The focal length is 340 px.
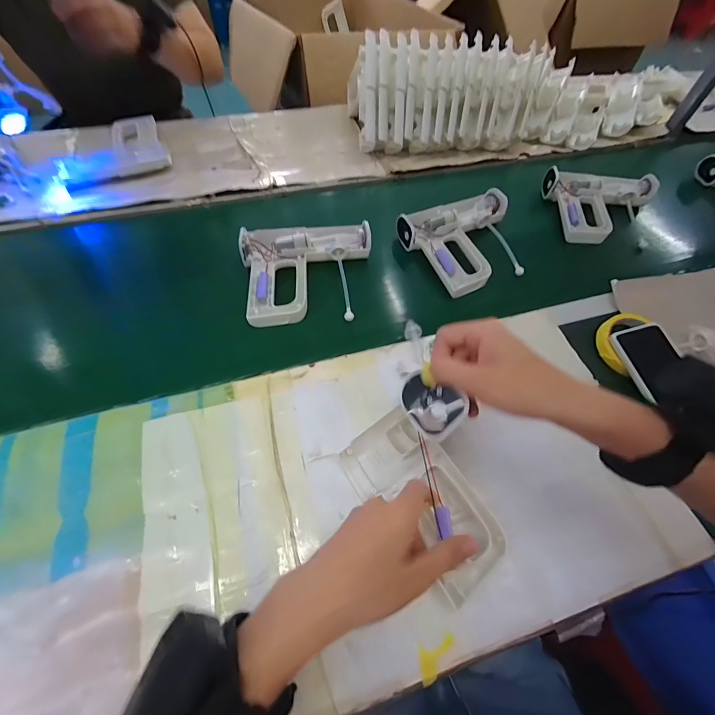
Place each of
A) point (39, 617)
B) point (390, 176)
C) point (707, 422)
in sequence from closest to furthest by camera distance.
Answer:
point (707, 422) → point (39, 617) → point (390, 176)

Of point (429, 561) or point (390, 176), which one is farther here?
point (390, 176)

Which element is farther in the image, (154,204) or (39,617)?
(154,204)

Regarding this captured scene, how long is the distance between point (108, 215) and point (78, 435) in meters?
0.453

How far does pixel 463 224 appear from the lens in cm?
63.5

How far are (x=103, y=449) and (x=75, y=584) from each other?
130 mm

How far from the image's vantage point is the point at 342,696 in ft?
0.966

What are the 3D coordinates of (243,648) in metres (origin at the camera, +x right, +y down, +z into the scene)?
(-0.067, 0.172, 0.200)

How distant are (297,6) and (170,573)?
202.5 centimetres

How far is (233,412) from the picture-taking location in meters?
0.416

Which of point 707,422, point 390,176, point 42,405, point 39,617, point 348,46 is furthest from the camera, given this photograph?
point 42,405

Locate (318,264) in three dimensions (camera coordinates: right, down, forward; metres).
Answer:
(-0.069, -0.164, 0.597)

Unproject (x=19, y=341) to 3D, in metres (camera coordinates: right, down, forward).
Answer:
(-1.029, -0.050, 1.030)

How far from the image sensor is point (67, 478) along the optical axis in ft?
1.205

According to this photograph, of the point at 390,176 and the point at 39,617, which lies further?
the point at 390,176

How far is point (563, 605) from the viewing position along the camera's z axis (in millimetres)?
337

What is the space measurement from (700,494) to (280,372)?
0.412 meters

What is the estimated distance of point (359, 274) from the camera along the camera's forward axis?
0.631 m

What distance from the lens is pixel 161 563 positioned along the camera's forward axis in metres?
0.333

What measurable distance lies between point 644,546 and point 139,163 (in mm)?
1033

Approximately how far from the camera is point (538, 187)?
78.2 cm

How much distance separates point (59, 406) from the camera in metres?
1.145

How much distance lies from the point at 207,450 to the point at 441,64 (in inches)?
36.80
